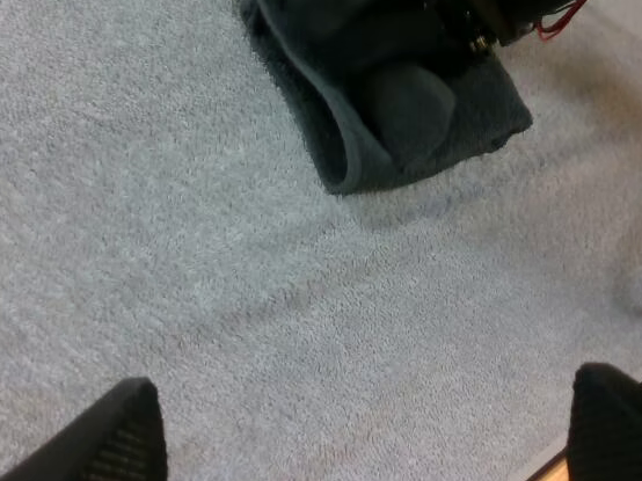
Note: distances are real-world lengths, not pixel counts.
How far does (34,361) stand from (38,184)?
7.8 centimetres

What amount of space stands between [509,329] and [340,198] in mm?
124

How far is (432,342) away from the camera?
0.38m

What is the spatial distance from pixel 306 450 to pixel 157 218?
12.8cm

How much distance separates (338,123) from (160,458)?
0.942 feet

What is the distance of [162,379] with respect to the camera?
1.017 ft

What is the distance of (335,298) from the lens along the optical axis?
360mm

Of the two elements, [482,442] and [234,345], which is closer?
[234,345]

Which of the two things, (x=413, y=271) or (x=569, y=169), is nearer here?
(x=413, y=271)

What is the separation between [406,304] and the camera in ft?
1.24

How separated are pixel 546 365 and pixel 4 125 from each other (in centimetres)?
30.8

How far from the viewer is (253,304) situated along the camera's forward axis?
0.34m

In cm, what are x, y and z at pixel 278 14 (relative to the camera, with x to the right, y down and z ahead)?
(-2.2, -11.8, 37.3)

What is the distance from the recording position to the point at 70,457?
7.5 cm

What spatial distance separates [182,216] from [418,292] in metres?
0.13

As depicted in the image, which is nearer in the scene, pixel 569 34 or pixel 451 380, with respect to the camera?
pixel 451 380

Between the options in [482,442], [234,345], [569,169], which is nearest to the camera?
[234,345]

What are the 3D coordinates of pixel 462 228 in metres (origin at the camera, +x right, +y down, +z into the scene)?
(0.083, -0.007, 0.410)

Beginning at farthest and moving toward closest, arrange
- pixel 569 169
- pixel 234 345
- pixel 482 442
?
pixel 569 169 > pixel 482 442 > pixel 234 345

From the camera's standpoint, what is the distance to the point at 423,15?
350 mm

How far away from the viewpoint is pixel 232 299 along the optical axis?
1.102ft

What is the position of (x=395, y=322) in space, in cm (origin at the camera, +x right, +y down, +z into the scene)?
(3.9, 4.3, 37.0)

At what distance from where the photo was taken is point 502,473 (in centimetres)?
36.7
